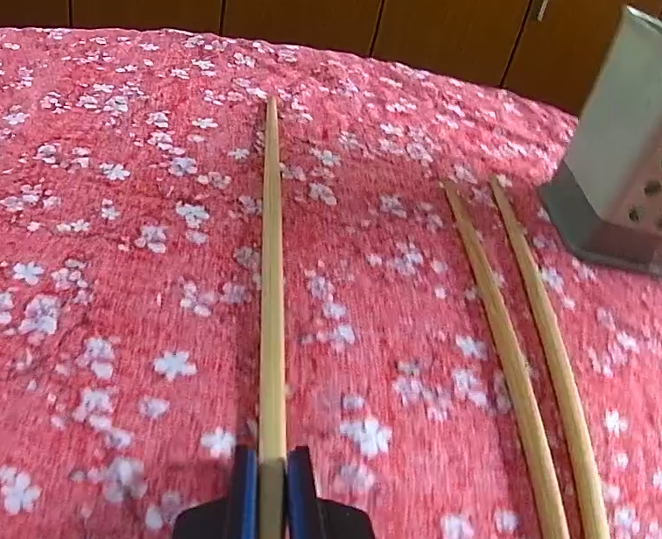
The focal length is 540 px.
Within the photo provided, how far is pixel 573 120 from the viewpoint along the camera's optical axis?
1.105 feet

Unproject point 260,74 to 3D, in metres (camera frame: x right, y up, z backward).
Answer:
(-0.035, 0.105, -0.274)

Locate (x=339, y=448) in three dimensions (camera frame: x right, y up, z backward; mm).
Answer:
(3, -45, -132)

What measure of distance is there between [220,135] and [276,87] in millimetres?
60

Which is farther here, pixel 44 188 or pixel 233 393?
pixel 44 188

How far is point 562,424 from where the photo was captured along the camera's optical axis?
15.2cm

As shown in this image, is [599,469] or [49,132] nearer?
[599,469]

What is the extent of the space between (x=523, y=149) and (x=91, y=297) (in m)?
0.236

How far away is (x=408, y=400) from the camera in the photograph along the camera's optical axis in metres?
0.147

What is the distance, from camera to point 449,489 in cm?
13.0

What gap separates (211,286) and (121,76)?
0.505ft

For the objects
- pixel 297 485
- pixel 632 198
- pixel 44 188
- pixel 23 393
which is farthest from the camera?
pixel 632 198

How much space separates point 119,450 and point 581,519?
128 mm

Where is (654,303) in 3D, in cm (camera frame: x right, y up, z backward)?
(14.9, -1.1, -21.4)

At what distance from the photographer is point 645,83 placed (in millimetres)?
177

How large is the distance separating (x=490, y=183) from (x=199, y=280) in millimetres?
147

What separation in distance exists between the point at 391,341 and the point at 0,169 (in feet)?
0.530

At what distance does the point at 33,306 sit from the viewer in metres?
0.140

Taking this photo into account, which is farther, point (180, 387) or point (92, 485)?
point (180, 387)

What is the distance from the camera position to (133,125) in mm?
218

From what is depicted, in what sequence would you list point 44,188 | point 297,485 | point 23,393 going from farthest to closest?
point 44,188 → point 23,393 → point 297,485

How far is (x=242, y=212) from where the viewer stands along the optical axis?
19.0 cm

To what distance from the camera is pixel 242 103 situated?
0.811ft
